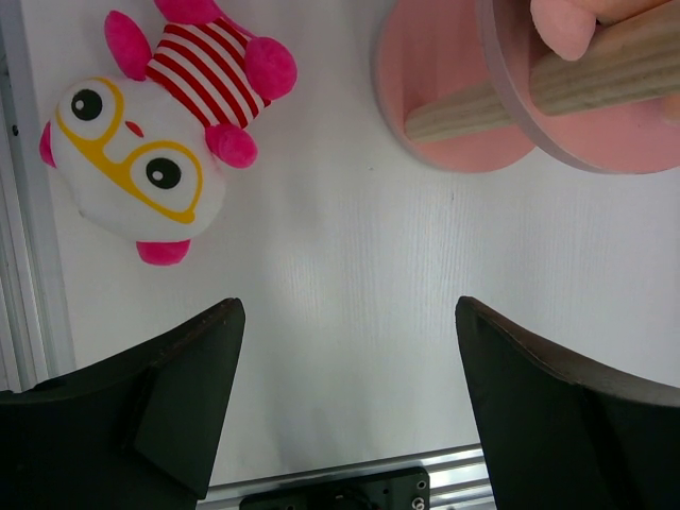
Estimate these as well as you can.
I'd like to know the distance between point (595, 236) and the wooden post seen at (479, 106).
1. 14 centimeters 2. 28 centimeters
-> 2
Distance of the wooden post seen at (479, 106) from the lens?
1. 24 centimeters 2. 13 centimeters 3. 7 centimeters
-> 1
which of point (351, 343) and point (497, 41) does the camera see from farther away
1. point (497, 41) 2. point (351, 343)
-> 2
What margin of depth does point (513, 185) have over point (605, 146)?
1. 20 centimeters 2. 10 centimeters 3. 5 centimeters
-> 1
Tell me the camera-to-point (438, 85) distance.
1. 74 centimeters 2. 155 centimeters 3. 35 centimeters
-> 3
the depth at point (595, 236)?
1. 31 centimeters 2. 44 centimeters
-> 2
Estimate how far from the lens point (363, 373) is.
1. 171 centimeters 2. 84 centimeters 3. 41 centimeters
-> 3
